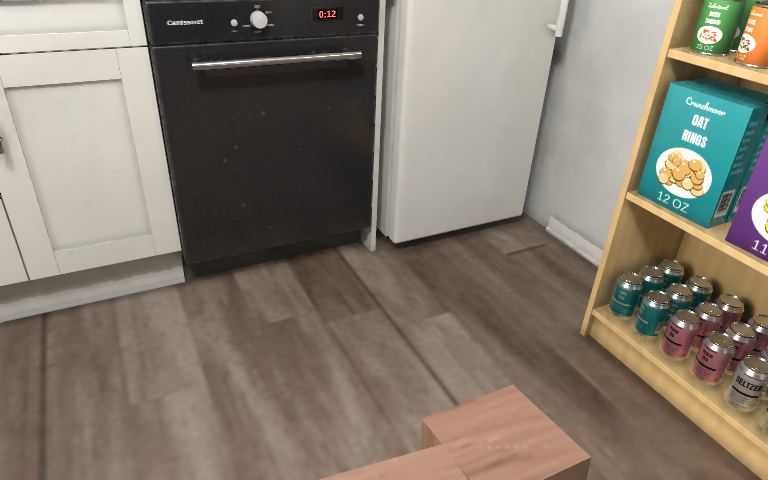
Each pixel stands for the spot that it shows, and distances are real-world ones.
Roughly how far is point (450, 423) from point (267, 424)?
4.044ft

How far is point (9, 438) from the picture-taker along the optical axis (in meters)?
1.245

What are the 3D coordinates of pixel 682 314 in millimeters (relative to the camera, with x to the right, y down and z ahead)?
(720, 180, 1372)

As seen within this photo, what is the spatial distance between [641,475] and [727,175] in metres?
0.664

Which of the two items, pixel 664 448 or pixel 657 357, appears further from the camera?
pixel 657 357

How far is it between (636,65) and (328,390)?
50.01 inches

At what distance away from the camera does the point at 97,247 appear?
5.004 feet

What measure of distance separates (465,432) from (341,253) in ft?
5.871

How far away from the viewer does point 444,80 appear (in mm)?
1704

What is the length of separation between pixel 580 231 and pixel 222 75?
129.6 centimetres

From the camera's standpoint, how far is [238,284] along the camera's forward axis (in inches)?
69.59

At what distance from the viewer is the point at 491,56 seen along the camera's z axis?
68.46 inches

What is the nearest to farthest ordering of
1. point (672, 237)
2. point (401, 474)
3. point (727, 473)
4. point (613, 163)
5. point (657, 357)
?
1. point (401, 474)
2. point (727, 473)
3. point (657, 357)
4. point (672, 237)
5. point (613, 163)

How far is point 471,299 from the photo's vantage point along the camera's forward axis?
1.753 m

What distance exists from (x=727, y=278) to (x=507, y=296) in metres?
0.594

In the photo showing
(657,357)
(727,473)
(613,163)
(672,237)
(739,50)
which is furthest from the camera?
(613,163)

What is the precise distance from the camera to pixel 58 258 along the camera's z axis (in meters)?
1.492

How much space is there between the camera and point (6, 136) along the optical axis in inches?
51.36

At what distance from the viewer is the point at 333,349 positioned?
5.031ft

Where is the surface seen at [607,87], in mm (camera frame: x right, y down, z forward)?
(697, -476, 1773)

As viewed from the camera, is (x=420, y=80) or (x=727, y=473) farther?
(x=420, y=80)

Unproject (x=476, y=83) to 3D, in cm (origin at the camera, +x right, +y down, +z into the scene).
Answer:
(28.7, -48.5, 176.2)

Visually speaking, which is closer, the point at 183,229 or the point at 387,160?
the point at 183,229
